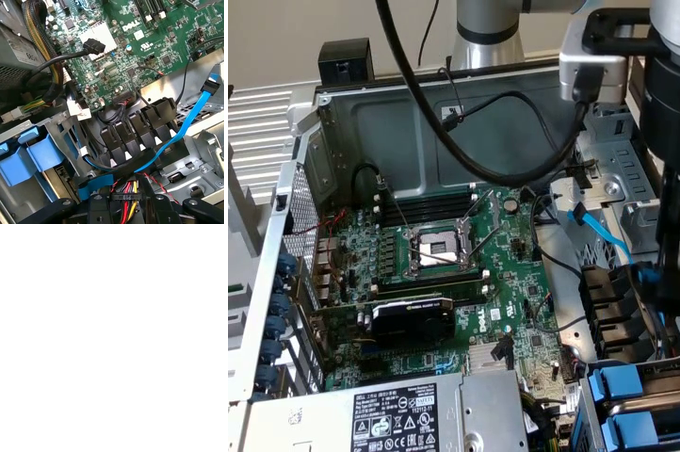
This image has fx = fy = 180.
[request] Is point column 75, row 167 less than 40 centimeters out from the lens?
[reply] Yes.
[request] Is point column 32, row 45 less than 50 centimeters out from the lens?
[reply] Yes.
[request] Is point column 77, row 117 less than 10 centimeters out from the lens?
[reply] No.
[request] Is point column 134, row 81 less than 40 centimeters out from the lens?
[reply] Yes.
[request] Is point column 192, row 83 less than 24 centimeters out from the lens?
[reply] No.
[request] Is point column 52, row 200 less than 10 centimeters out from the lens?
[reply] No.
